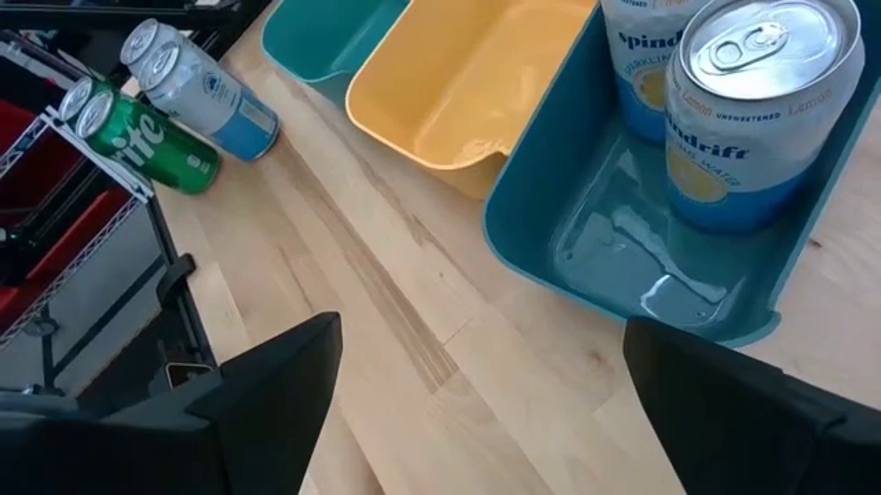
Input: If the image were mistakenly rotated a full 360 degrees, which side of centre would the silver can seen at (768, 59) land on, right or left?
(A) right (B) left
Output: A
Input: Compared with the right side of the image, does the left side show less or more of the blue soda can seen at (190, 88)?
(A) more (B) less
Output: A
Input: If they were matching objects, which would take up more pixels in this wrist-camera shot, the silver can seen at (768, 59) or the blue soda can seen at (190, 88)?
(A) the blue soda can (B) the silver can
Output: B
Input: If the camera moved only as far as the silver can seen at (768, 59) is away, would it still fall short of the blue soda can seen at (190, 88)?
(A) no (B) yes
Output: B
Input: Suppose the silver can seen at (768, 59) and the blue soda can seen at (190, 88) trade spots. Would the silver can seen at (768, 59) then be the one farther left in the image?
(A) no (B) yes
Output: B
